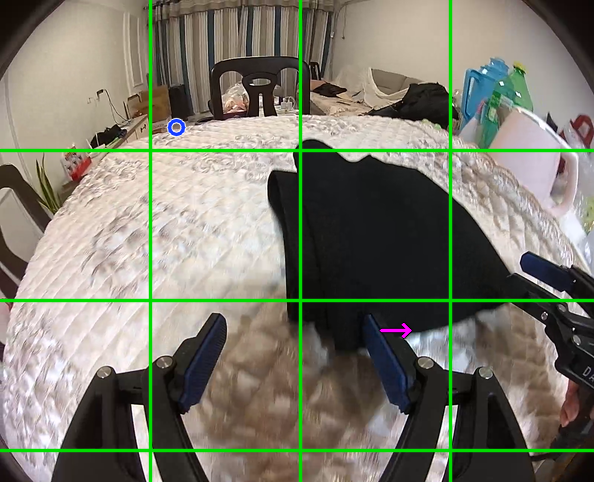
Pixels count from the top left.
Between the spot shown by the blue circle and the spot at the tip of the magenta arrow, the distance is 144.0 inches.
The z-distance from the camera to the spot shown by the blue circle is 104.8 inches.
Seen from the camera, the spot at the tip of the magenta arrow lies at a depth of 5.8 inches.
